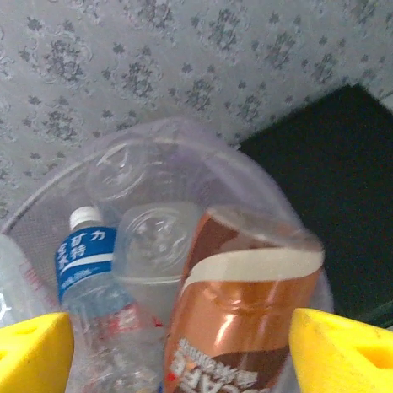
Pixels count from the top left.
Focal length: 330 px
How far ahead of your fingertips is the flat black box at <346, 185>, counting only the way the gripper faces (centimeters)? 30.4 cm
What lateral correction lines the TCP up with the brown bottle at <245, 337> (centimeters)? 2.5 cm to the right
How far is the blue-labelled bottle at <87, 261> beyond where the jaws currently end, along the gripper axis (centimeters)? 13.0 cm
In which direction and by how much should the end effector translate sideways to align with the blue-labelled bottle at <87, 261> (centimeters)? 6.7 cm to the left
